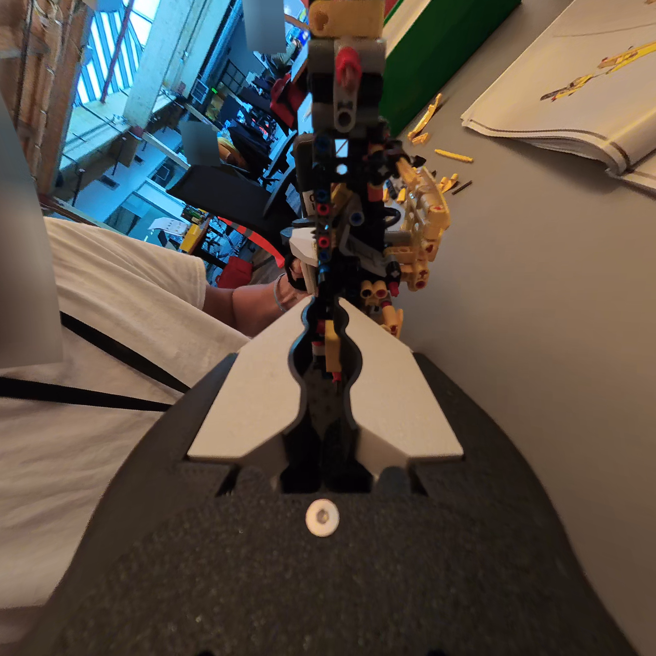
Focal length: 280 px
the instruction booklet @ (585, 106)-point (93, 63) closer to camera = the instruction booklet @ (585, 106)
3D dist point (93, 63) to the instruction booklet @ (585, 106) = 7451 millimeters
point (343, 520) to point (301, 171) dist = 323 millimeters
point (493, 55) or point (333, 296) farther away = point (493, 55)
point (53, 204) distance from lens = 4758 millimeters
camera proximity point (343, 520) vs point (301, 171) = point (343, 520)
